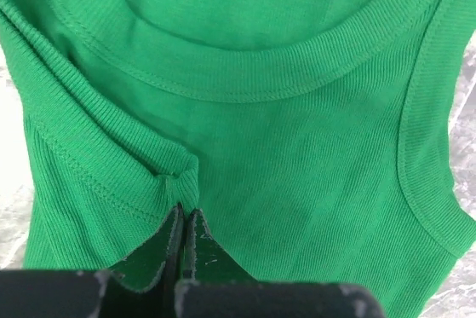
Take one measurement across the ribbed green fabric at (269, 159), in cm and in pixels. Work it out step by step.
True size ≈ 22.7 cm
Edges: (30, 159), (447, 159)
Size in the image = 447 − 30 = 417 px
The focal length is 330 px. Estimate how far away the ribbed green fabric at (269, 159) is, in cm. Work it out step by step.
Distance = focal length × true size / size in the image = 330 × 22.7 / 417 = 18.0 cm
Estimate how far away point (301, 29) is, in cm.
15.5
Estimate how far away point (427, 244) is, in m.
0.206
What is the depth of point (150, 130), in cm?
15.8
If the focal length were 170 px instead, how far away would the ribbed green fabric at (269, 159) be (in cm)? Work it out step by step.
Distance = focal length × true size / size in the image = 170 × 22.7 / 417 = 9.3 cm
